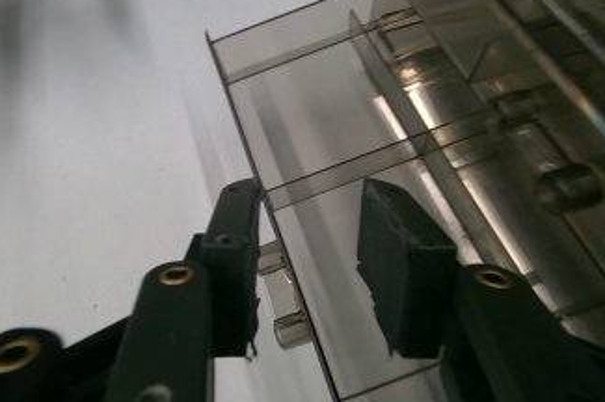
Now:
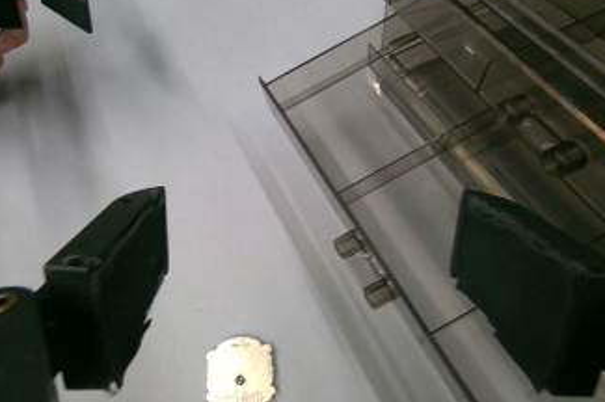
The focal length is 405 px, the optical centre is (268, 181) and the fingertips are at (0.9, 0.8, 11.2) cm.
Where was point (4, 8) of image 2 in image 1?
out of view
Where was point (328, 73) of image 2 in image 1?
[296, 43]
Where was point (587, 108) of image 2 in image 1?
out of view
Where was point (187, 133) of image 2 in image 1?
[133, 94]
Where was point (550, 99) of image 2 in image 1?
[564, 101]
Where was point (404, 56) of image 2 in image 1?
[396, 36]
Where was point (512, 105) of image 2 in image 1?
[509, 102]
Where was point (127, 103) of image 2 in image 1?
[75, 50]
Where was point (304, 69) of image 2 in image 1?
[264, 30]
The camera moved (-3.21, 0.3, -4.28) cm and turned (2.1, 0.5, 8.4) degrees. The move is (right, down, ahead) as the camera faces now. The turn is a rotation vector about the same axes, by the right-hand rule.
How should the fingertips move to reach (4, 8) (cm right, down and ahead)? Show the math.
Match in image 1: out of view, so can't triangulate
Estimated depth ≈ 26.3 cm
Right of the camera ≈ -17.3 cm
Down from the camera ≈ -11.4 cm
Offset = (right, down, depth) - fingertips = (-17.3, -11.4, 26.3) - (0.9, 0.8, 11.2) = (-18.2, -12.2, 15.1) cm
Between the fingers? no
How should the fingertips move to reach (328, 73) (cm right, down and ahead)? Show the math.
Match in image 1: (296, 43)
Lens distortion: small
Corrected for the turn = (296, 43) rotated by (-2.1, -0.5, -8.4) degrees = (273, 57)
Shift in x = 273 - 328 = -55 px
Pixels from centre = 273 - 268 = 5 px
Depth = (focal length * move right - pixels from centre * move ahead) / shift = (405 * (-3.21) - 5 * (-4.28)) / (-55) = (-1300.05 - (-21.4)) / (-55) = -1278.65 / (-55) = 23.2 cm
Right of the camera = (x - centre x) * depth / focal length = (328 - 268) * 23.2 / 405 = 3.4 cm
Down from the camera = (y - centre y) * depth / focal length = (73 - 181) * 23.2 / 405 = -6.2 cm
Offset = (right, down, depth) - fingertips = (3.4, -6.2, 23.2) - (0.9, 0.8, 11.2) = (2.5, -7.0, 12.0) cm
Between the fingers? no
